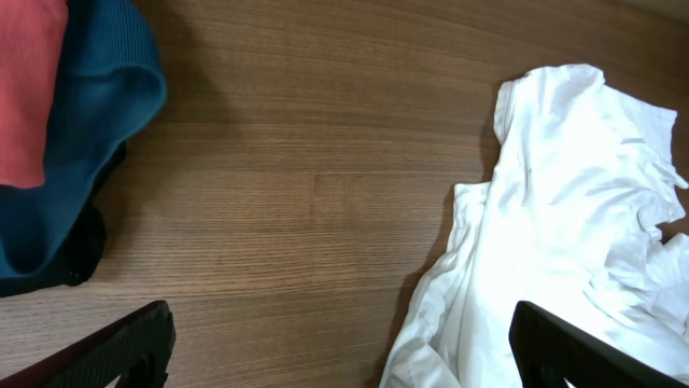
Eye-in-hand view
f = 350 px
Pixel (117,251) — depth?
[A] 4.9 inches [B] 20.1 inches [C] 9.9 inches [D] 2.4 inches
C

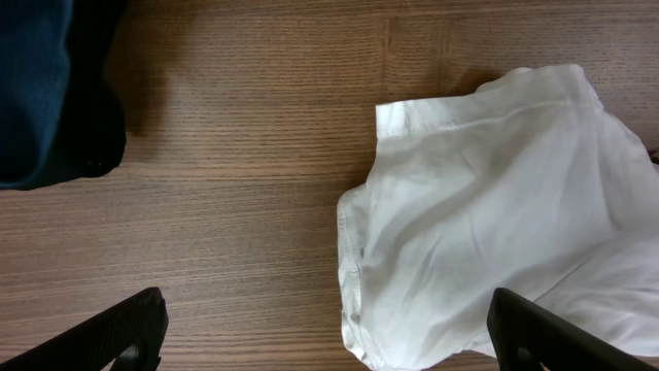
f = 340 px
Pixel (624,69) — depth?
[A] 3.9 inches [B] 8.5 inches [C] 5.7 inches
B

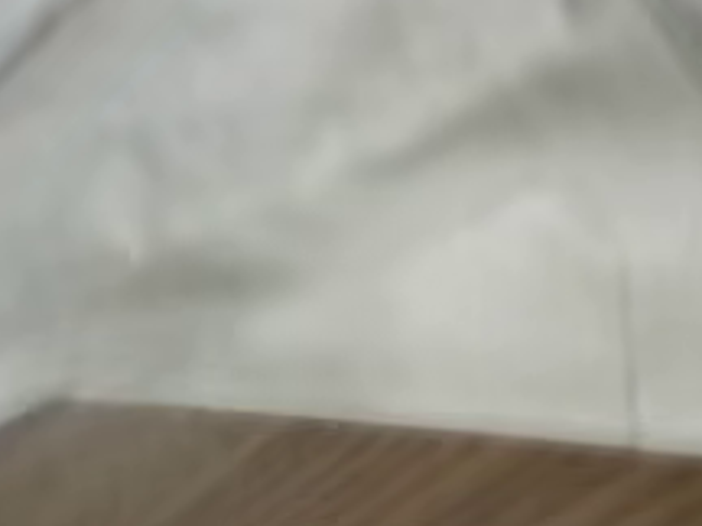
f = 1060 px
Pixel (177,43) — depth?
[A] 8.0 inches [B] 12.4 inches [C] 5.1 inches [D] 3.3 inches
A

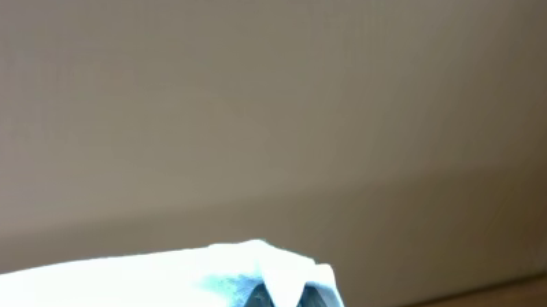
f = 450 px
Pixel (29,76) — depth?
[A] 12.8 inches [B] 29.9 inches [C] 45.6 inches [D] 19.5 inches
A

